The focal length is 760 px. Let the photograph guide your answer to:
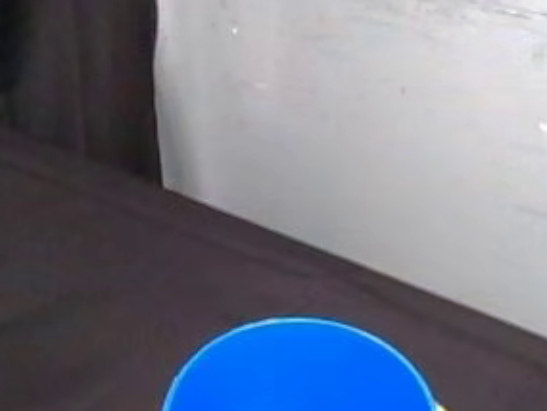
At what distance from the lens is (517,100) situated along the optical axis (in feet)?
2.403

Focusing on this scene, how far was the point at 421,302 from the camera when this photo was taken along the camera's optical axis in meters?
0.537

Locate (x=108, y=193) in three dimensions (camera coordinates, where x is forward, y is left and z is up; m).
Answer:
(0.694, 0.152, 0.011)

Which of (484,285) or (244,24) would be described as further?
(244,24)

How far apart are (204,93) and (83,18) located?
182 millimetres

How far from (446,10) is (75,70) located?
0.471m

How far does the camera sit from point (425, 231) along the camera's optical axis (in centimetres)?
85.6

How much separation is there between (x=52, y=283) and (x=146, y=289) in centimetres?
7.2

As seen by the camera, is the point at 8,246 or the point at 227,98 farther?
the point at 227,98

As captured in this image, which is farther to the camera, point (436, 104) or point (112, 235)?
point (436, 104)

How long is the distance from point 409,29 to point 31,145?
41.2 cm

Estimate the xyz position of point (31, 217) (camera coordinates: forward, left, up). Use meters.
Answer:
(0.651, 0.210, -0.011)

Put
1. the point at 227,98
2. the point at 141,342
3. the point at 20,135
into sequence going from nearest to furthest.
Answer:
the point at 141,342, the point at 20,135, the point at 227,98

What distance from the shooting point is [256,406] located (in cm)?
18.2

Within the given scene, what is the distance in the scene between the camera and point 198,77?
1009 mm

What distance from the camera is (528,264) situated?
2.568 feet

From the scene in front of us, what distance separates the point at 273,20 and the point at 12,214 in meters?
0.399

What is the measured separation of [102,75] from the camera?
0.949 metres

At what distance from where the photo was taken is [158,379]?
0.464 metres

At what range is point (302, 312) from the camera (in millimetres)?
529

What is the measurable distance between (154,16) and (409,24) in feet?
0.994

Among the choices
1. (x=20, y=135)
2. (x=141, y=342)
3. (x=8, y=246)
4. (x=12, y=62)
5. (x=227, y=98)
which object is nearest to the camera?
(x=141, y=342)

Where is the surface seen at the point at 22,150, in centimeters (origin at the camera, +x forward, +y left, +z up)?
(78.1, 26.2, 5.7)
